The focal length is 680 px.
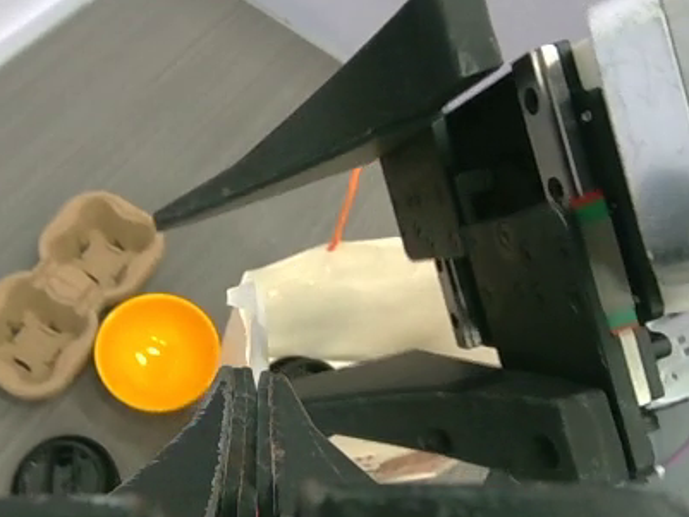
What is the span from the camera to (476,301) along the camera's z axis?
216 mm

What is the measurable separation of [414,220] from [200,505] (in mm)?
157

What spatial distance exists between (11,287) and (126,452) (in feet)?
0.603

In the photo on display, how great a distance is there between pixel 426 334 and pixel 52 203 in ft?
1.350

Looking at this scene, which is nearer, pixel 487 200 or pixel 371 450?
pixel 487 200

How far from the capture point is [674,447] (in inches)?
29.75

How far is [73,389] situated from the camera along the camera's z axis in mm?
606

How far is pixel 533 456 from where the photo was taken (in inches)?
5.99

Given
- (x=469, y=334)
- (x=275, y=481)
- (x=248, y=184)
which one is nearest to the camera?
(x=275, y=481)

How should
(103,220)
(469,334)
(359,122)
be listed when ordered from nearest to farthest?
(359,122)
(469,334)
(103,220)

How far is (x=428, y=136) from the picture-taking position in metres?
0.192

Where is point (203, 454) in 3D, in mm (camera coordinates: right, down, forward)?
(-19, 27, 90)

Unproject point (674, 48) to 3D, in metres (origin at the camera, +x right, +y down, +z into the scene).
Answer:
(0.054, -0.034, 0.119)

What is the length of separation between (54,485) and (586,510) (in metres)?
0.579

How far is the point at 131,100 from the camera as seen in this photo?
787 mm

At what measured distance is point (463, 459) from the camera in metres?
0.169

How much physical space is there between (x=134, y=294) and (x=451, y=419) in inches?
21.60

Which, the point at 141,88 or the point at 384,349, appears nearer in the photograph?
the point at 384,349

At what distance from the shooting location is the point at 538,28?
2.587ft

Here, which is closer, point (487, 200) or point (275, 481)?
point (275, 481)

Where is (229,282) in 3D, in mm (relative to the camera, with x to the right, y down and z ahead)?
(-123, 26, 707)

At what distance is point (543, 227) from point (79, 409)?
0.553 meters

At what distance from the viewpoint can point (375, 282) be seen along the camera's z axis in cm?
51.6
